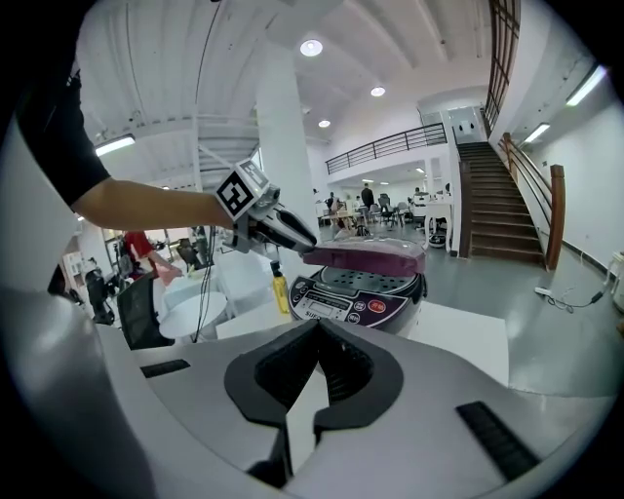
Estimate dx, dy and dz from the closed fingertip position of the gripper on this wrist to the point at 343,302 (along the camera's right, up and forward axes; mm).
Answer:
(40, -26, 99)

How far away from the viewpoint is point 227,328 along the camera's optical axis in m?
0.453

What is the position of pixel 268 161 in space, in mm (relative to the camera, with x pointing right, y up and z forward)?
(-339, 567, 846)

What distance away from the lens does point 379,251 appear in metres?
0.217

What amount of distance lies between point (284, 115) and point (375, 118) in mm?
6695

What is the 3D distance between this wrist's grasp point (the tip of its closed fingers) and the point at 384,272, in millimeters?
153

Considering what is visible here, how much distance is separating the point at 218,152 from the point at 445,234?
3820mm

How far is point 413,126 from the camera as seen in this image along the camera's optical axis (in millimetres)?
4038

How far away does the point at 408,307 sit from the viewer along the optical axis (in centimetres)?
17.9

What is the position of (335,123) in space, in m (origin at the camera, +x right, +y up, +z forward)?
(0.741, 6.120, 5.888)

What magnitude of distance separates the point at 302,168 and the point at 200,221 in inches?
32.95

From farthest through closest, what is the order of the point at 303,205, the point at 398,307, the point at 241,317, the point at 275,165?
the point at 303,205 → the point at 275,165 → the point at 241,317 → the point at 398,307

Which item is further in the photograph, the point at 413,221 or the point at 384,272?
the point at 413,221

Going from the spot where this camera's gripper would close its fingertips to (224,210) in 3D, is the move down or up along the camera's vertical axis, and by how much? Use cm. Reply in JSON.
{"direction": "up", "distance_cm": 11.8}

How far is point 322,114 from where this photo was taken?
16.995 feet

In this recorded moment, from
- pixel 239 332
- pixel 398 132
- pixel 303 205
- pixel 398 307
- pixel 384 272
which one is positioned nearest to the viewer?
pixel 398 307

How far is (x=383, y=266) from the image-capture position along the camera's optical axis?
215 mm

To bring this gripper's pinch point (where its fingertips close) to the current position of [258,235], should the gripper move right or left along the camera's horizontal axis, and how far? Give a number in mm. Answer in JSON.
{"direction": "left", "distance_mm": 106}

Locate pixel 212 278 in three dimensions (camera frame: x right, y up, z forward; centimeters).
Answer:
(-111.4, -30.9, 129.0)

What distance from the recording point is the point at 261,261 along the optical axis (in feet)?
5.531

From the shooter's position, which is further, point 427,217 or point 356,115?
point 356,115

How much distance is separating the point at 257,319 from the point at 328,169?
8.240 metres

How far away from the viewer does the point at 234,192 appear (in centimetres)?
19.1

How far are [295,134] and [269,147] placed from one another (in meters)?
0.202

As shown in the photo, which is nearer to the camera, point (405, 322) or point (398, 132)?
point (405, 322)

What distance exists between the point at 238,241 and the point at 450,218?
2.552 m

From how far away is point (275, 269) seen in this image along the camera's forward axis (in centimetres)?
48.7
